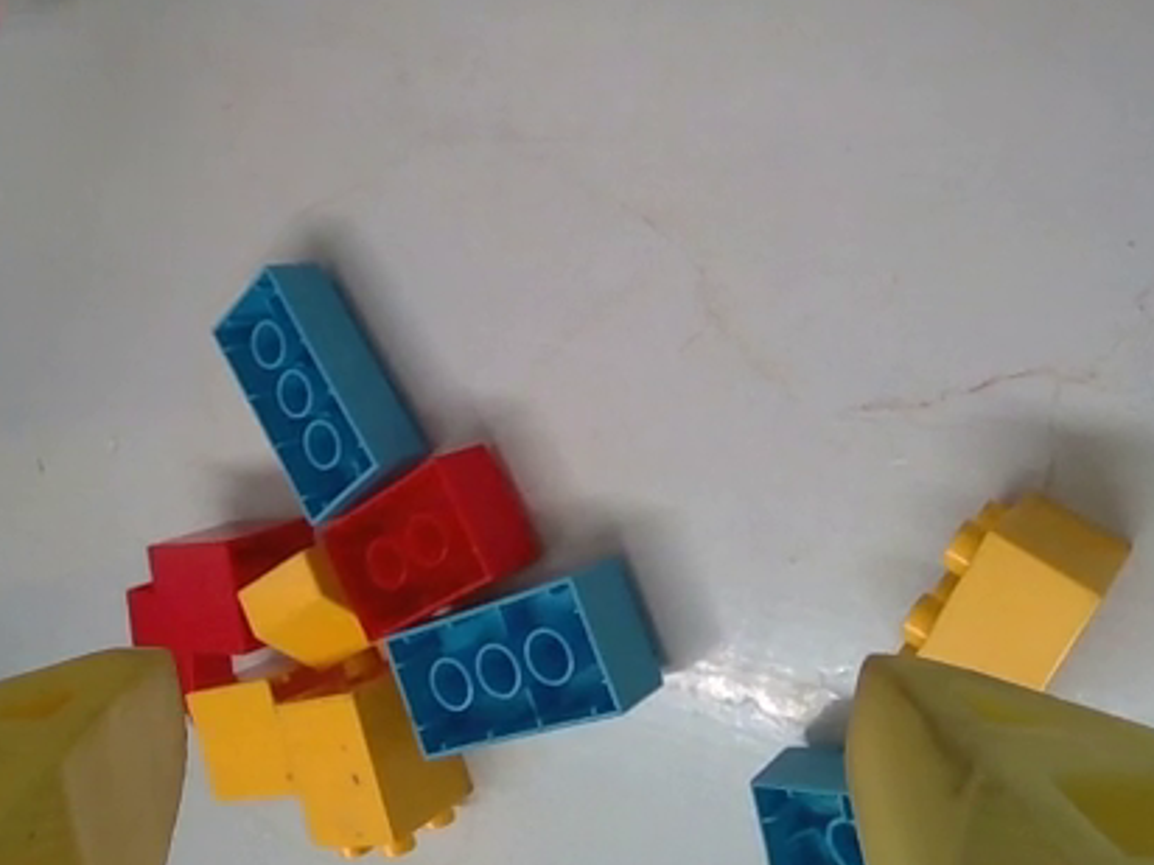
What is the real-world size of the blue brick at [343, 432] at its longest, in m? Just the number.
Answer: 0.066
How wide is the blue brick at [343, 432] where the fingers would close on it, in m? Just the number.
Answer: 0.038
Does a 0.06m opening suffice to grasp the red lego at [446, 530] across its width?
Answer: Yes
camera to the yellow lego at [1032, 566] distance pls
Give it in m. Just the number.
Answer: 0.176
